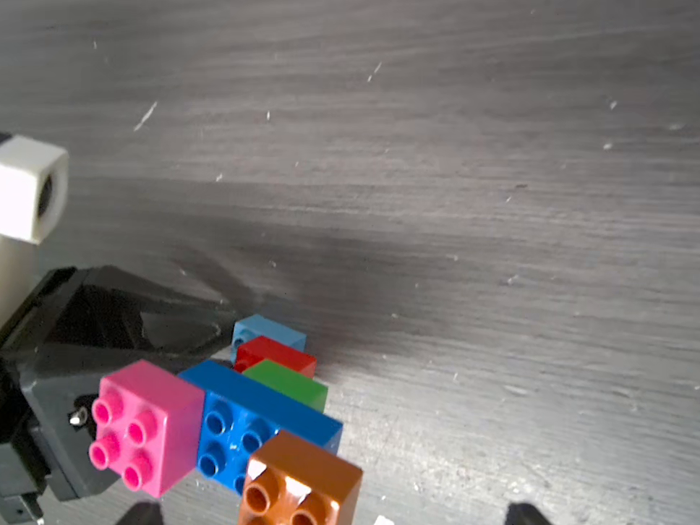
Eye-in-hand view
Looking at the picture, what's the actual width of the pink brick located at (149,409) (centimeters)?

Around 3.6 cm.

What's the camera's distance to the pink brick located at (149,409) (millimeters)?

Around 163 mm.

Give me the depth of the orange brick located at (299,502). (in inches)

Around 5.6 in.

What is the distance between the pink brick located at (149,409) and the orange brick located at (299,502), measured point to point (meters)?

Around 0.060 m.

